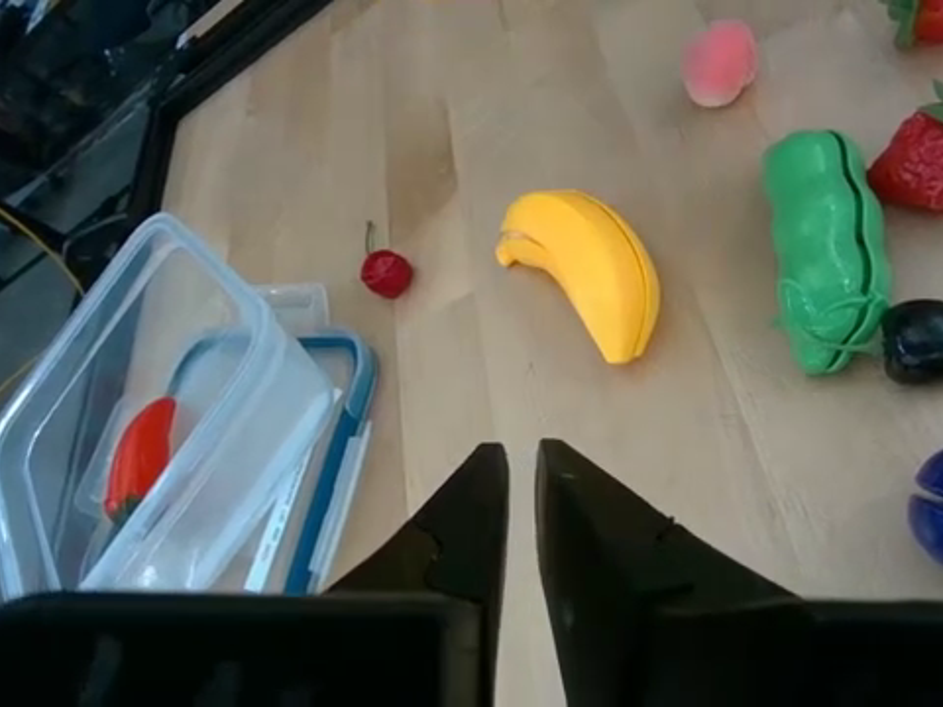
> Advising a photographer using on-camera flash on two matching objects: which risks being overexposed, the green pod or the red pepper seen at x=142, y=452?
the green pod
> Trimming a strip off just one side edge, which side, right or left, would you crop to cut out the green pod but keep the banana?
right
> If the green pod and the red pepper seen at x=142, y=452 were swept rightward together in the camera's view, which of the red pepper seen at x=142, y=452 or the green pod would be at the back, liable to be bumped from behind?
the red pepper
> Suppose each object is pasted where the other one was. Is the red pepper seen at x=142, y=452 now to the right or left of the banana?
right
